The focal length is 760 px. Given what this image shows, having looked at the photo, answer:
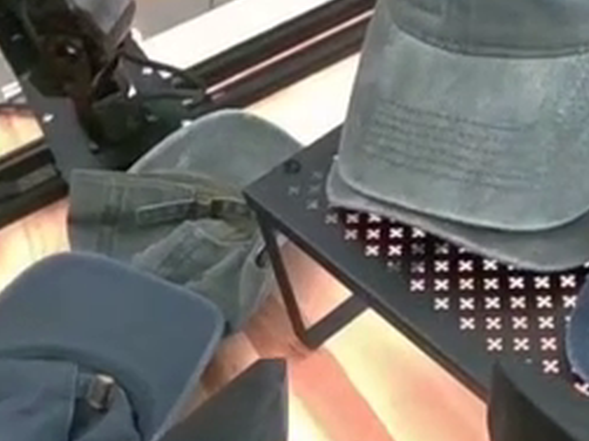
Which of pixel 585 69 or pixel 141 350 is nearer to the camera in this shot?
pixel 585 69

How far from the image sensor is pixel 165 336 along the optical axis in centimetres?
53.8

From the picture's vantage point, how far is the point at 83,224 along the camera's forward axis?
0.619m

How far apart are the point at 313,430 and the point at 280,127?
28.6cm

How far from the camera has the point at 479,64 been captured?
0.338 metres

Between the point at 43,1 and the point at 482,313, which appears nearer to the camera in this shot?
the point at 482,313

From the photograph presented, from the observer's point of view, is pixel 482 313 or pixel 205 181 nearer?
pixel 482 313

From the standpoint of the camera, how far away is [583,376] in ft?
0.951

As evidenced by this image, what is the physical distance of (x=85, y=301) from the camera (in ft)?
1.820

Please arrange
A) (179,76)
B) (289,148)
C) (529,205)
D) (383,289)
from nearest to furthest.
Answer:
(529,205), (383,289), (289,148), (179,76)

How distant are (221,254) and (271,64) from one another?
0.813 ft

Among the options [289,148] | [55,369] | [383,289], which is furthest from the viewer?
[289,148]

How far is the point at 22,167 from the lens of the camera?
721mm

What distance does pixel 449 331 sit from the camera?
333 millimetres

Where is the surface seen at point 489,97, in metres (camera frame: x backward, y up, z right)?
(-0.331, 0.054, 0.086)

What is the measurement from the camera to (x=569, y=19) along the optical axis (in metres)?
0.326

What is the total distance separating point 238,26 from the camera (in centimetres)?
82.8

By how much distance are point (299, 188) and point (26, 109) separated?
19.41 inches

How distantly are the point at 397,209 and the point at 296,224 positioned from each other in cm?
7.6

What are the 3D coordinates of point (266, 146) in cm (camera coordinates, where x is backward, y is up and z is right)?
(-65.9, 6.3, -2.3)

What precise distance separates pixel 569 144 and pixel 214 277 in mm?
318

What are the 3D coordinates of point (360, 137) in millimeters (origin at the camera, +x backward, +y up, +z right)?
(-373, 40, 33)

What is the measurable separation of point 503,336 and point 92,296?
1.086 feet
